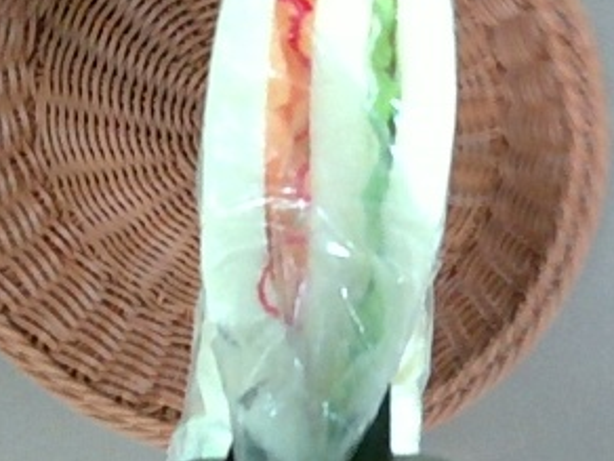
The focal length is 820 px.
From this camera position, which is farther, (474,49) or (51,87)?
(51,87)

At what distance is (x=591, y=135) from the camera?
31.0 cm

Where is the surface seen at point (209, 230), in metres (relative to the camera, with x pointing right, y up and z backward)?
(-0.016, 0.000, -0.140)

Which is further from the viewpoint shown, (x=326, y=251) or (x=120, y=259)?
(x=120, y=259)

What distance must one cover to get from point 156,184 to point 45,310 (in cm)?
7.6

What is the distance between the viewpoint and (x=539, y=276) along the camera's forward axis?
33.9cm

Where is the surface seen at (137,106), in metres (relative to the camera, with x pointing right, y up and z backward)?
(-0.075, 0.057, -0.382)

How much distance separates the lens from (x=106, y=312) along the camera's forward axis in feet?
1.357

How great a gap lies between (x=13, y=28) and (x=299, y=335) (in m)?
0.290

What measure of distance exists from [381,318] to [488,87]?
24.1 centimetres

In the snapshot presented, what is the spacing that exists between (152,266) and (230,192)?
28.0cm

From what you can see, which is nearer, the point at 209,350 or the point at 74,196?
the point at 209,350

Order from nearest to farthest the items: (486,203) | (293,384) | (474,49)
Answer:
(293,384), (474,49), (486,203)

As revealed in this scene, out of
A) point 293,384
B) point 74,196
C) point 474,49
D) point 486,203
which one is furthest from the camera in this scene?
point 74,196

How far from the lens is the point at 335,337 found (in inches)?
5.22

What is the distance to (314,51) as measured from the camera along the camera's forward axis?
14.6cm

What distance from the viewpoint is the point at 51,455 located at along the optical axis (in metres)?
0.479

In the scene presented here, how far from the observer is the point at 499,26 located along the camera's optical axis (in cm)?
33.1

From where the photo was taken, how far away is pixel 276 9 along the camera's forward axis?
0.153 meters

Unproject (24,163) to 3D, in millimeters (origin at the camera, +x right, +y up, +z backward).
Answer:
(-128, 32, -399)

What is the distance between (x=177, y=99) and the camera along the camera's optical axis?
378 millimetres

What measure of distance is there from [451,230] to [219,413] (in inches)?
10.06

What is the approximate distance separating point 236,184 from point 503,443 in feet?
1.111
